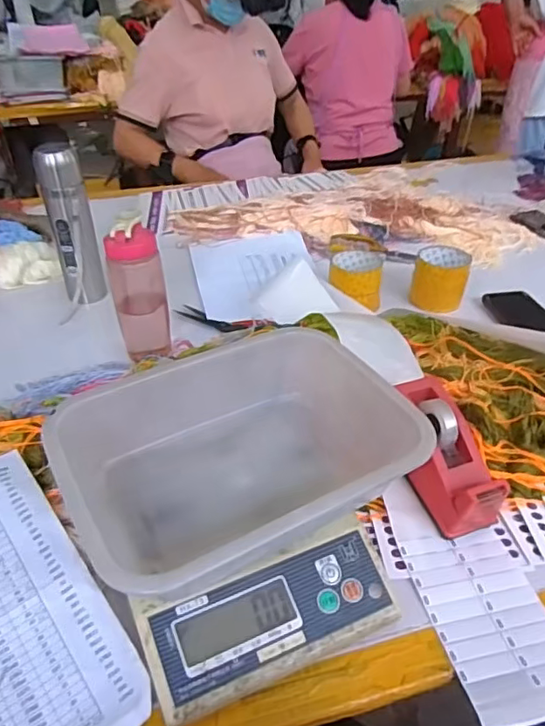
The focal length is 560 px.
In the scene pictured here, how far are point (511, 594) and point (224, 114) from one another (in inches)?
51.91

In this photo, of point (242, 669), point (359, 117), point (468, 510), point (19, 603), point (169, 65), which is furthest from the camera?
point (359, 117)

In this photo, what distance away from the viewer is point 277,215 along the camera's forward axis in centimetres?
112.8

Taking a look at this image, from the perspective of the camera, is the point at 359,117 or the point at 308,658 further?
the point at 359,117

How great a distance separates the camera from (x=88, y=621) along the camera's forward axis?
448mm

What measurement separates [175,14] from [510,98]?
1.282 m

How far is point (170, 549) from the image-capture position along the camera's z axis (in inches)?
17.06

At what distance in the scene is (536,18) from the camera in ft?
6.112

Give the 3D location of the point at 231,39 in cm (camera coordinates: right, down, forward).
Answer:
(-10.3, -80.5, 143.9)

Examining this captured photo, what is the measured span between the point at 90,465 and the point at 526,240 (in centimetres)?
95.4

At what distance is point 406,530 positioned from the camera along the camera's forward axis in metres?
0.532

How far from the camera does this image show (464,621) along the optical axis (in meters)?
0.467

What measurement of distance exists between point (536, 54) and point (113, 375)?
1.939 metres

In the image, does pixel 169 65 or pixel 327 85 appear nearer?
pixel 169 65

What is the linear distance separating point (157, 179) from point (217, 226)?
0.428 m

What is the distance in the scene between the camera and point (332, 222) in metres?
1.113

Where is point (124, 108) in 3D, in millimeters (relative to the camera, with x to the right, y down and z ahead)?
(-367, -629, 1421)

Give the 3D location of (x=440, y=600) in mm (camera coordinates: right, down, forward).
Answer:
(147, 209, 482)

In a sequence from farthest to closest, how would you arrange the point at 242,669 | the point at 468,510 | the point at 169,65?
the point at 169,65 → the point at 468,510 → the point at 242,669

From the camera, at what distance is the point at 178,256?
1.036 meters

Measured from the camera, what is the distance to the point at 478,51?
247.4cm

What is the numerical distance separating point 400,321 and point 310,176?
767mm

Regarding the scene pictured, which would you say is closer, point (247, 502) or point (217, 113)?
point (247, 502)
